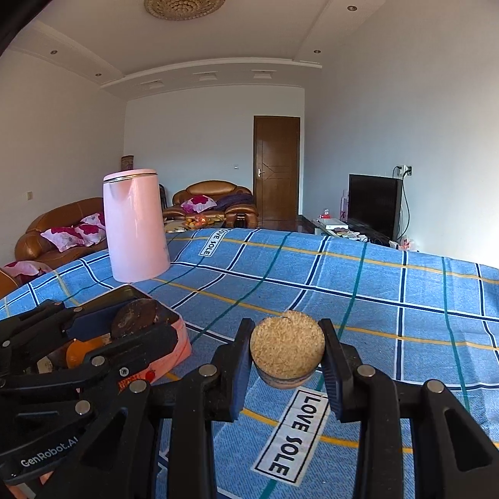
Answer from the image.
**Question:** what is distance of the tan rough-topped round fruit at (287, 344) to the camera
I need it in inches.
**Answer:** 3.9 inches

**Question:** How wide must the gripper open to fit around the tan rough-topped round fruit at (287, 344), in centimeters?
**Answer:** 3.3 centimeters

